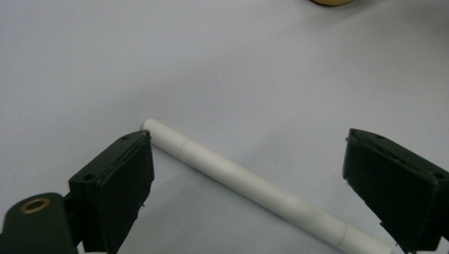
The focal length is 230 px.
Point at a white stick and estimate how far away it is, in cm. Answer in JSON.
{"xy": [249, 185], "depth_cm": 11.8}
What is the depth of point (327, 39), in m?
0.20
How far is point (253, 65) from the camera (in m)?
0.18
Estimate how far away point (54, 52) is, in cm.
16.7
